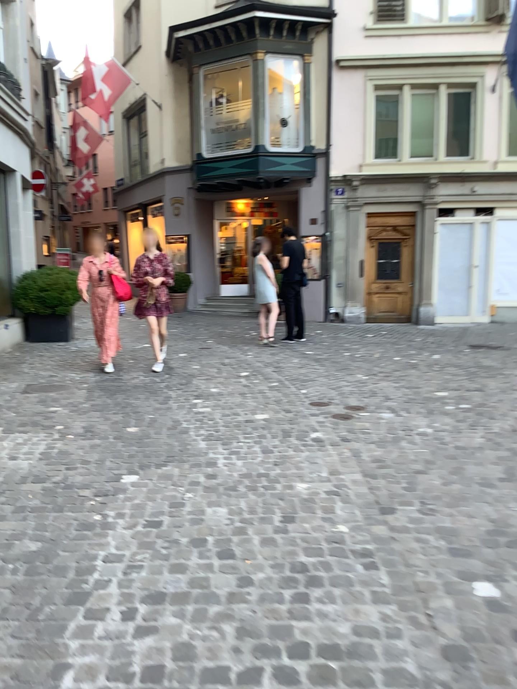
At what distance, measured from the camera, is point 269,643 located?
1964 millimetres

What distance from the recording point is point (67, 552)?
8.34 feet

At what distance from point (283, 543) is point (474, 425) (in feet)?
7.93

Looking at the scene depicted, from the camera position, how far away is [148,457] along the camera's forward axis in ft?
12.3

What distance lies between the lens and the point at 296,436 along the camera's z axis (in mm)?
4266

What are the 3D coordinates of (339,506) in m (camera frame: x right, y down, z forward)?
(0.44, 0.90, 3.06)

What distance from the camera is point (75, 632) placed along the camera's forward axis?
2000mm

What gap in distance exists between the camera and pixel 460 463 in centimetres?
366

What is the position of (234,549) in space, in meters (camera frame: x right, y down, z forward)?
(-0.10, 0.96, 2.59)

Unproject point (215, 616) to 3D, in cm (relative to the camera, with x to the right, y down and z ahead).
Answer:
(-15, 103, 211)

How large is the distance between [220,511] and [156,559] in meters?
0.56

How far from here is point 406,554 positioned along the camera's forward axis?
2547 mm

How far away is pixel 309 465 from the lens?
366cm

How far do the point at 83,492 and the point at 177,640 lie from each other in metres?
1.41

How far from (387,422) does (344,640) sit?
2.75m

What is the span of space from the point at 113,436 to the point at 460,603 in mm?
2739

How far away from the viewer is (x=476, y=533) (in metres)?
2.73
